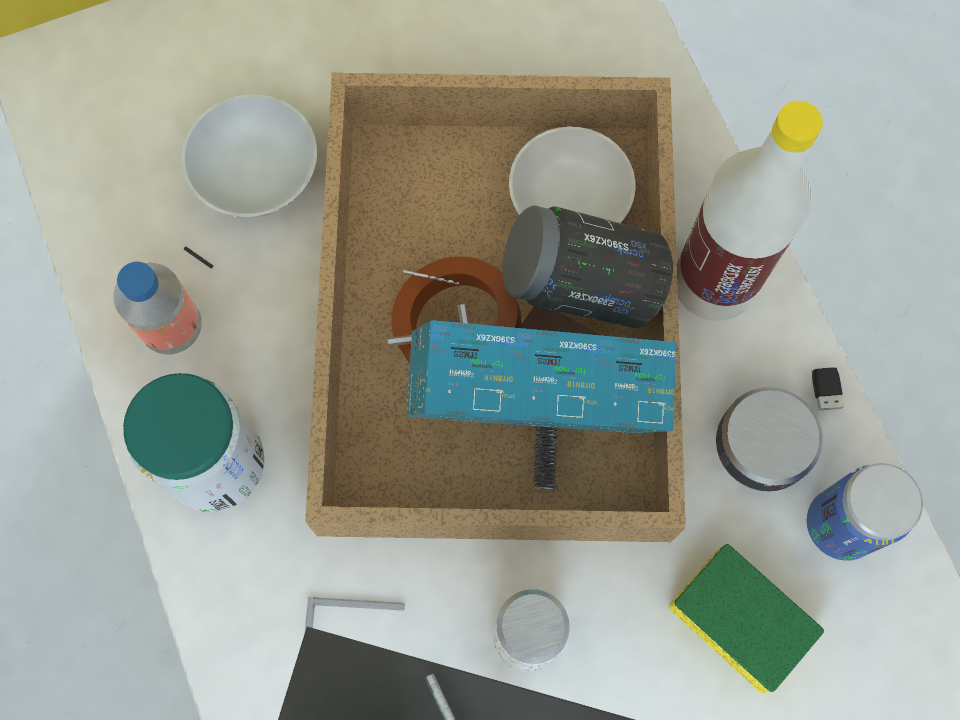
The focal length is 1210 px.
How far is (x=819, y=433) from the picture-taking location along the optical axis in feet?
3.328

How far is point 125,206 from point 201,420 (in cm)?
30.0

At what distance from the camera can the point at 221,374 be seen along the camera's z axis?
1065 mm

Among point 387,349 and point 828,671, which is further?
point 387,349

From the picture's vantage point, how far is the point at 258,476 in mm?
1022

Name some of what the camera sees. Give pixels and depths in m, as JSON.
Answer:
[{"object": "bottle", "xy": [157, 307], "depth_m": 0.986}, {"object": "jar", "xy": [864, 511], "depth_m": 0.913}]

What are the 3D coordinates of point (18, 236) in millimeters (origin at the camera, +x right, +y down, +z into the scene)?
(-688, -184, 1796)

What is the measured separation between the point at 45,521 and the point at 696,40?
1211 mm

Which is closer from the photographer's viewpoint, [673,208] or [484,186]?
[673,208]

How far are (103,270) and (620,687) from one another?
584 mm

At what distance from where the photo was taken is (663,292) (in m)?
0.988

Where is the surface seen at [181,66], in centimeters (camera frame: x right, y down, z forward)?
(-28.6, -28.1, 115.4)

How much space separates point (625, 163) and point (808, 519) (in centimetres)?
35.2

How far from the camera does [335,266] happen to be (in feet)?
3.335

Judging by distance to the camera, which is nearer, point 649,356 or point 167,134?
point 649,356

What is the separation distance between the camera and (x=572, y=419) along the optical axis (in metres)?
0.919

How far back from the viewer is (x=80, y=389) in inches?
68.00

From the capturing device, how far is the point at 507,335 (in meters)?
0.912
